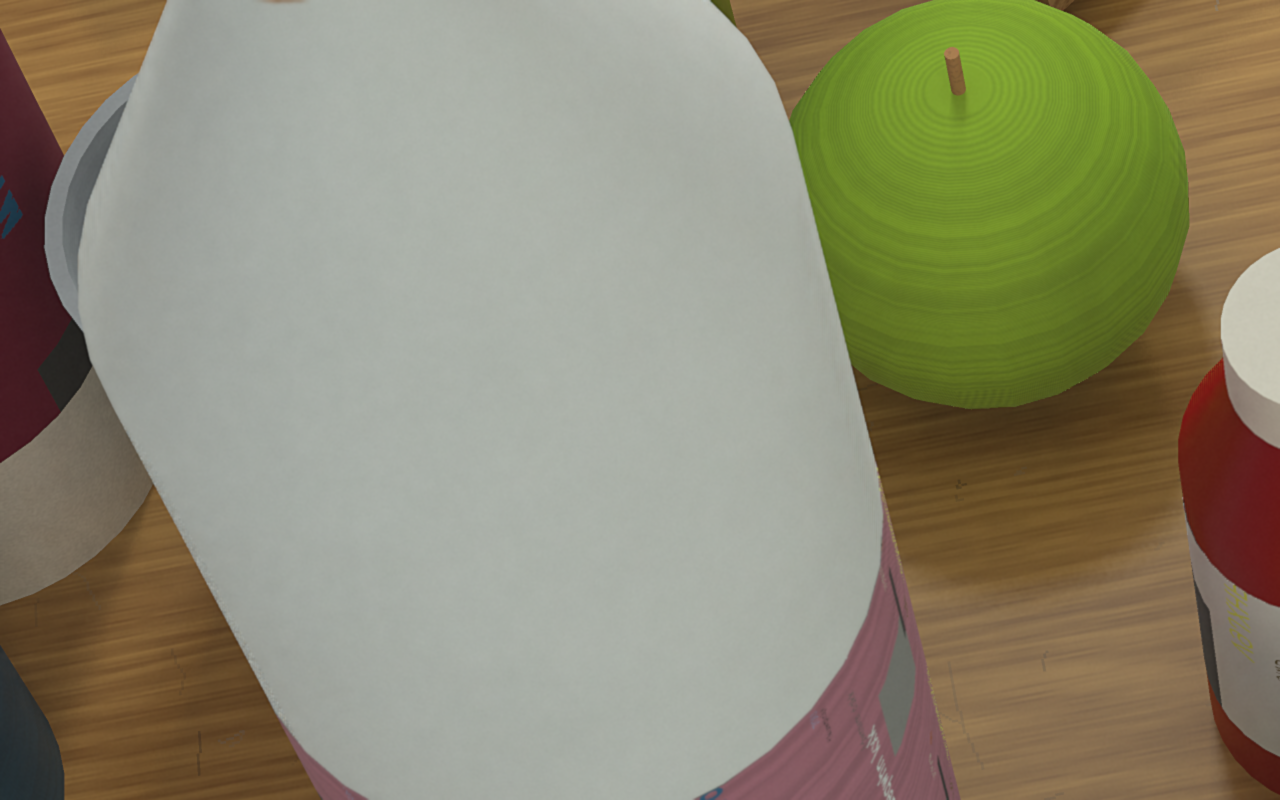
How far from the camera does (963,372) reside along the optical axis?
2.338 ft

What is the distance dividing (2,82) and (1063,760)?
21.0 cm

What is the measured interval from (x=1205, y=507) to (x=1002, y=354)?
0.078 m

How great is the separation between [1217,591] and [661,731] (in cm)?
15.5

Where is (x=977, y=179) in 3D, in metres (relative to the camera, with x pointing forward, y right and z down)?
(0.698, 0.056, -0.037)

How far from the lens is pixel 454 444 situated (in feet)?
1.550

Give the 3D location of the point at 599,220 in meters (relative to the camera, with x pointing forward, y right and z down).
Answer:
(0.468, -0.005, -0.020)

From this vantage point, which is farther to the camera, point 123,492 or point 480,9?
point 123,492

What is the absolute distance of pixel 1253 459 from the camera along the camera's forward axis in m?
0.625

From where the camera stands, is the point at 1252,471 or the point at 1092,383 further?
the point at 1092,383

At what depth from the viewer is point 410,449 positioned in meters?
0.473

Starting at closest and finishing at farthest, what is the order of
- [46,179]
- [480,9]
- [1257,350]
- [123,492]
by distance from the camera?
[480,9] → [1257,350] → [46,179] → [123,492]

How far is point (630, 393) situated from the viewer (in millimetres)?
476

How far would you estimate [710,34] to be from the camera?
49.7 centimetres

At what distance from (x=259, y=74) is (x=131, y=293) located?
4.4 cm

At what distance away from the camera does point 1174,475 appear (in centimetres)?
73.5

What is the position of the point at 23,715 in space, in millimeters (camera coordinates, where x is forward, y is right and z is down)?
(722, -106, 54)

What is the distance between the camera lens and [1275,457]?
2.042ft

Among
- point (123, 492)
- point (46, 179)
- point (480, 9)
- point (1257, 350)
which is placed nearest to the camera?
point (480, 9)

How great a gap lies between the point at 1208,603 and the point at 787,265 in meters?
0.194

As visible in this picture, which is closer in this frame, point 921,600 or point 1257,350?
point 1257,350

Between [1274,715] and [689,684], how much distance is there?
0.596 ft

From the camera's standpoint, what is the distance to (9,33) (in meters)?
0.836
